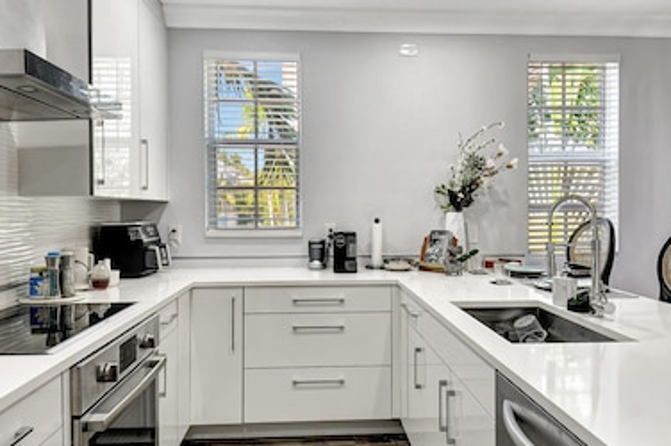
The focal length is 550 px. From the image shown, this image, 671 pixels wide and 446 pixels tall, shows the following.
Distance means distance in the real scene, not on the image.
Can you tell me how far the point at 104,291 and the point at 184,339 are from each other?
0.46 meters

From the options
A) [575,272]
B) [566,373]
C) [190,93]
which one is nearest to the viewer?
[566,373]

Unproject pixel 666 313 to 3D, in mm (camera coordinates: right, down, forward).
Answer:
(1137, 307, 1885)

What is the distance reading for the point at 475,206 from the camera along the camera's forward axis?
357 centimetres

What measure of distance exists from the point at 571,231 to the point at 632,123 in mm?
828

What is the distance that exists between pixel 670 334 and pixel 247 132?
2605mm

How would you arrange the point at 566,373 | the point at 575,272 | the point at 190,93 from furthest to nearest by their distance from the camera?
the point at 190,93, the point at 575,272, the point at 566,373

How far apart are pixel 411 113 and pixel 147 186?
1712 mm

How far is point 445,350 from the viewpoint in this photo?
77.9 inches

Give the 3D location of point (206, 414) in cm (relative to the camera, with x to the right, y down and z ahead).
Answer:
(-67, 99, 289)

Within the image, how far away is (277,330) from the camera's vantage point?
290 centimetres

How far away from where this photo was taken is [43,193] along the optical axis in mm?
2212

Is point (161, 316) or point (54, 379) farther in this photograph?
point (161, 316)

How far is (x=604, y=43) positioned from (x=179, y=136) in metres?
2.86

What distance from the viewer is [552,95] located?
3639 mm

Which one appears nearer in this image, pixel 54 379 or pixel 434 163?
pixel 54 379

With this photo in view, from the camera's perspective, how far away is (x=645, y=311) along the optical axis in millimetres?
1913

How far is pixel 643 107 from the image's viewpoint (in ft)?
11.9

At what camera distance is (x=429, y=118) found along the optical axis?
355cm

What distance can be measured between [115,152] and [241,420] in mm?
1502

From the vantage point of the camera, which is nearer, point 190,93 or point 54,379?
point 54,379

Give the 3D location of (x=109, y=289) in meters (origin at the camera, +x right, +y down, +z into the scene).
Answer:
(-1.06, 0.31, 2.59)

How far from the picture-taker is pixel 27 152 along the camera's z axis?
2.20 meters
